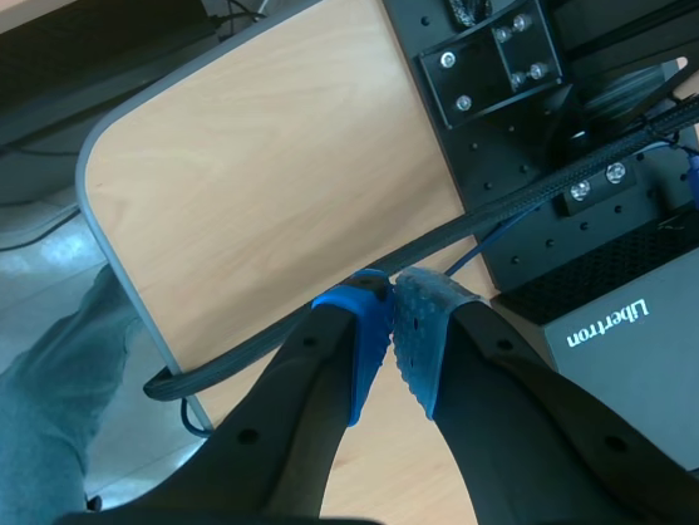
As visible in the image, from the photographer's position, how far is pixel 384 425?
390mm

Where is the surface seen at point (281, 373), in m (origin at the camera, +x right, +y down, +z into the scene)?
(-0.011, 0.019, 0.082)

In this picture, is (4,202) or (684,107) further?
(4,202)

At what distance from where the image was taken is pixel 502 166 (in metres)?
0.36

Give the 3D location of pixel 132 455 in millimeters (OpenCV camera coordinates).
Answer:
(-480, 426, 1071)

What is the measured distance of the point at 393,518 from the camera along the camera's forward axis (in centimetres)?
40.5

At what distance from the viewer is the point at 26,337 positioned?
1022 millimetres

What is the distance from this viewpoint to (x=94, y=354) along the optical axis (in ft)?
2.38

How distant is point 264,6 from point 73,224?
591 millimetres

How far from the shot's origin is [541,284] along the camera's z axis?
14.41 inches

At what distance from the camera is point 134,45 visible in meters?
0.47

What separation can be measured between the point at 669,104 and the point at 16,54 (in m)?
0.51

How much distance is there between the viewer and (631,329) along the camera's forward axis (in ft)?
1.05

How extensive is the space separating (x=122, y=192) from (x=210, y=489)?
30.8 cm

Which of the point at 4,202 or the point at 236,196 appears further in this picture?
the point at 4,202

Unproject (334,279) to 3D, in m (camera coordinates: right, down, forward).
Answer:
(-0.011, 0.012, 0.359)

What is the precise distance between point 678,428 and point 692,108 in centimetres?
21.7

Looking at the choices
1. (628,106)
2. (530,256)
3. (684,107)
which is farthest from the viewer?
(530,256)

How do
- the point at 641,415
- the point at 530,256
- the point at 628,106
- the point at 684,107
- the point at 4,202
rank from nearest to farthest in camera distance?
the point at 684,107
the point at 628,106
the point at 641,415
the point at 530,256
the point at 4,202

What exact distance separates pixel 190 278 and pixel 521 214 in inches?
9.56

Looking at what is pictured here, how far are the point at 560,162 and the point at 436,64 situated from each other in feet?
0.37

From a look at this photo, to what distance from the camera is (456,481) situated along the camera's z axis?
0.41m
